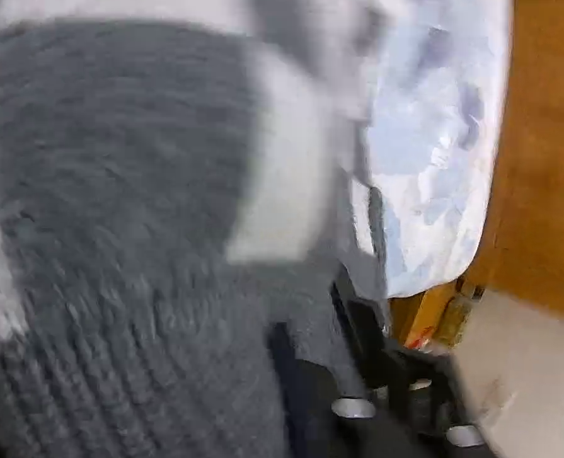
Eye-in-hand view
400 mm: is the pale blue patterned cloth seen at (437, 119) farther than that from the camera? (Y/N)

Y

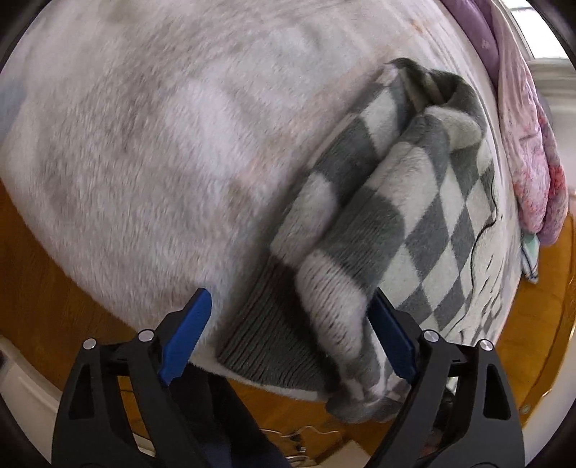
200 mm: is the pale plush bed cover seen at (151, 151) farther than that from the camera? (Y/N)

N

